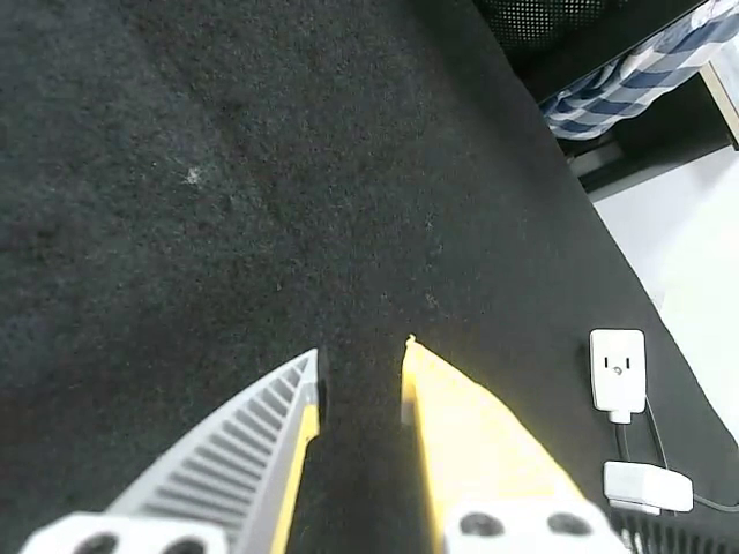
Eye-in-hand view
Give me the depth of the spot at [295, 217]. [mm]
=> 212 mm.
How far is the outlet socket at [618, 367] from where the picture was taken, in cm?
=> 31.2 cm.
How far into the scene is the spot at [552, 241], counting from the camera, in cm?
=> 34.5 cm.
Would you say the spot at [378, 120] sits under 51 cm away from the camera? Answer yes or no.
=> Yes.
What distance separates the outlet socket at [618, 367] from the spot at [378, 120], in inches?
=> 7.9 in.
